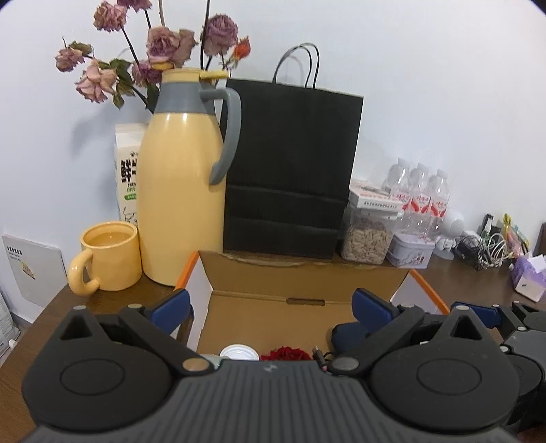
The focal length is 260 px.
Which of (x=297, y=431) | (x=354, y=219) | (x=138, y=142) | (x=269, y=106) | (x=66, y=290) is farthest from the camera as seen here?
(x=354, y=219)

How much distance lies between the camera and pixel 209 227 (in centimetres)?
35.9

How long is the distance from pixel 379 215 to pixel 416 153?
248mm

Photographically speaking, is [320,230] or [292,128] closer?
[292,128]

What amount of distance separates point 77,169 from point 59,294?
1.399ft

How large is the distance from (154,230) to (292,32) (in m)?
0.50

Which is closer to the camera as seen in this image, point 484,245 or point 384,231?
point 384,231

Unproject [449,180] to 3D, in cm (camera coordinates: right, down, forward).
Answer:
(49.3, -13.2, 57.4)

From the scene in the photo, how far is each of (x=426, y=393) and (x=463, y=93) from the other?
77.4 centimetres

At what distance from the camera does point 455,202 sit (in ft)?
1.97

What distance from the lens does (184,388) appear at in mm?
49

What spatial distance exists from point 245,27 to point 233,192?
0.38 meters

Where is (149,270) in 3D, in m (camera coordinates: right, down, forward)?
(-0.189, 0.066, 0.360)

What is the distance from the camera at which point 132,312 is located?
0.09m

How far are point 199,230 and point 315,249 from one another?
0.819ft

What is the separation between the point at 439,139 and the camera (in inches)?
21.01

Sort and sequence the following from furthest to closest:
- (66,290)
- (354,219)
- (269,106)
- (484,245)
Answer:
(484,245) > (354,219) > (269,106) > (66,290)

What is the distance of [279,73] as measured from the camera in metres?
0.48

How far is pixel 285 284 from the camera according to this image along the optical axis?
359 mm

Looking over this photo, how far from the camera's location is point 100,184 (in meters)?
0.56

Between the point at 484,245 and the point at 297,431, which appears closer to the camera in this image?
the point at 297,431

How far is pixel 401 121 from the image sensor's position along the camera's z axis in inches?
20.51

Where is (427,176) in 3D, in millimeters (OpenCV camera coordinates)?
(393, -129, 549)
